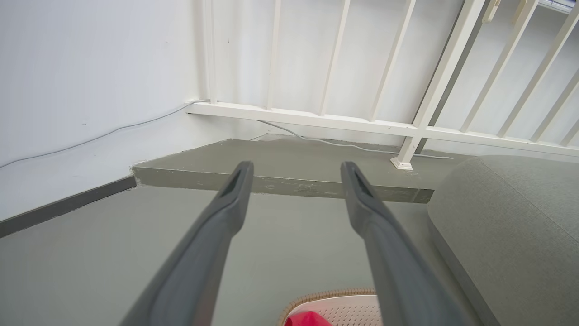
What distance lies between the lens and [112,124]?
594 millimetres

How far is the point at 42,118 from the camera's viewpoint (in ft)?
1.565

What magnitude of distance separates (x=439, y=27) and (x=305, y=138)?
27.57 inches

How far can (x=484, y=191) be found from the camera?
48.6cm

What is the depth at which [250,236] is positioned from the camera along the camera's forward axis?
2.050 feet

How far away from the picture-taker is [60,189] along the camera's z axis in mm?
571

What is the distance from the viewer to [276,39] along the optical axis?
660mm

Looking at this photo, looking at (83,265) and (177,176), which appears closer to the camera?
(83,265)

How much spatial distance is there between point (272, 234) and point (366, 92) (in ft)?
2.435

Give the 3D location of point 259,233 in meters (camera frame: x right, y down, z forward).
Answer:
(-0.084, 0.223, 0.638)

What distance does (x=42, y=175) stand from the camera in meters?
0.525

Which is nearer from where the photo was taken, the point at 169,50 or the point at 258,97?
the point at 169,50

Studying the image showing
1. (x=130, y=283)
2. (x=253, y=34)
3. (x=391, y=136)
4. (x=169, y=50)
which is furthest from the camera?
(x=391, y=136)

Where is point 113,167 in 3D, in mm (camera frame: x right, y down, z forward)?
(-528, 34, 650)

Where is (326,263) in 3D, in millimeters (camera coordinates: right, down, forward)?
(99, 286, 585)

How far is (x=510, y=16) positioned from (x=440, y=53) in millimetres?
245

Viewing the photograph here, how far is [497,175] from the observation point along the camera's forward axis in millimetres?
482

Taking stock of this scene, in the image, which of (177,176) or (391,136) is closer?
(177,176)

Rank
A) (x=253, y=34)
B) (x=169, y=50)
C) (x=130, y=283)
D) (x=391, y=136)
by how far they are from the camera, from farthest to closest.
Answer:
1. (x=391, y=136)
2. (x=253, y=34)
3. (x=169, y=50)
4. (x=130, y=283)

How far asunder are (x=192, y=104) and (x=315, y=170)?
478 millimetres

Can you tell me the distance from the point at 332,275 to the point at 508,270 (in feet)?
1.184

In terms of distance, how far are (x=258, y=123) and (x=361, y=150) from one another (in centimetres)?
47.7

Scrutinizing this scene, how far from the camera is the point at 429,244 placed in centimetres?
67.2
